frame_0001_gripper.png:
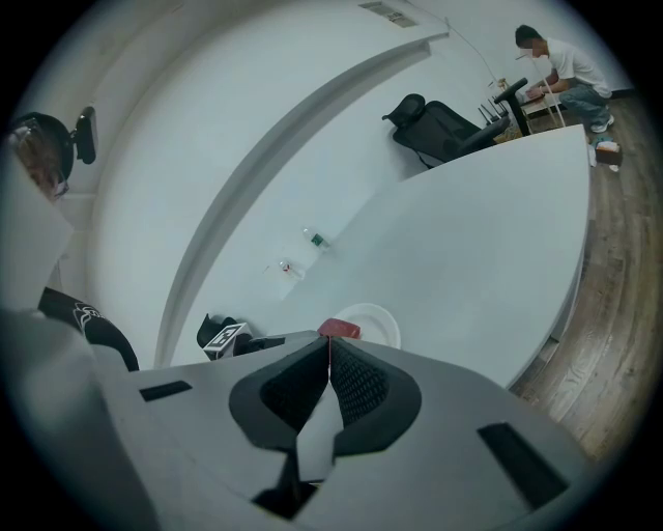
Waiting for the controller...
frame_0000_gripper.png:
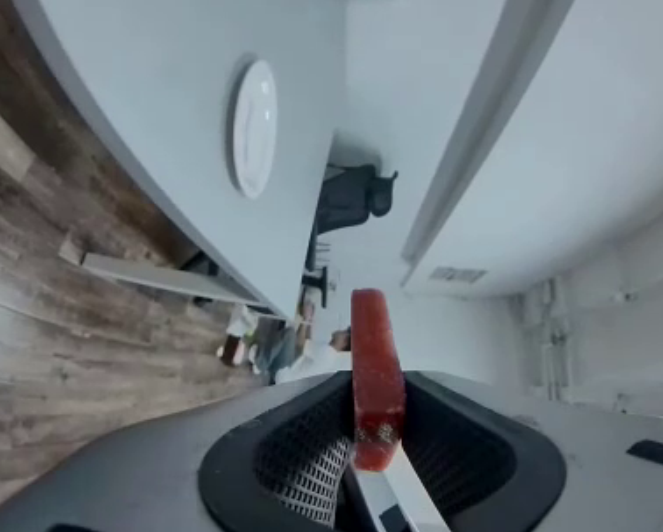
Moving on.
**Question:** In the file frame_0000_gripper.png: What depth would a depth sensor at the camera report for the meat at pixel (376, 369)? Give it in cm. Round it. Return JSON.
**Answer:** {"answer_cm": 10}

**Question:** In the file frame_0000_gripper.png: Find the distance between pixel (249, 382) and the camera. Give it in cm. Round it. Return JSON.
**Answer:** {"answer_cm": 237}

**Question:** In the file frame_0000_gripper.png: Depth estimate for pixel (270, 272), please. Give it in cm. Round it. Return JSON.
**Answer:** {"answer_cm": 50}

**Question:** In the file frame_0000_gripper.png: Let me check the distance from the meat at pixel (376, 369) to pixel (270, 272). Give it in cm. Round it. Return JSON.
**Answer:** {"answer_cm": 42}

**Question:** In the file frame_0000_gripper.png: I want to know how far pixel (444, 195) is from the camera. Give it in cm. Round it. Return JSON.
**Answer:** {"answer_cm": 162}

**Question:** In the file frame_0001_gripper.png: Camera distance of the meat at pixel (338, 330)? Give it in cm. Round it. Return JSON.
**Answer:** {"answer_cm": 20}

